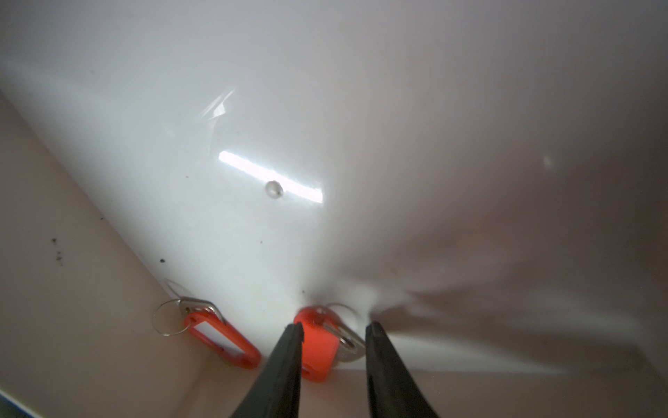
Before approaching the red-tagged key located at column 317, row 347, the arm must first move 0.01m left and 0.01m down.
